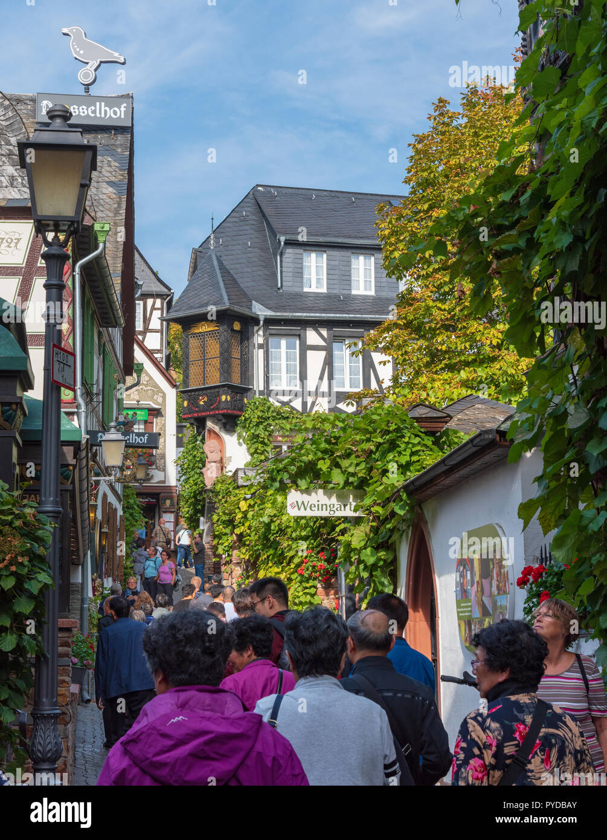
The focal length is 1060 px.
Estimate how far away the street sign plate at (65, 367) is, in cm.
594.1
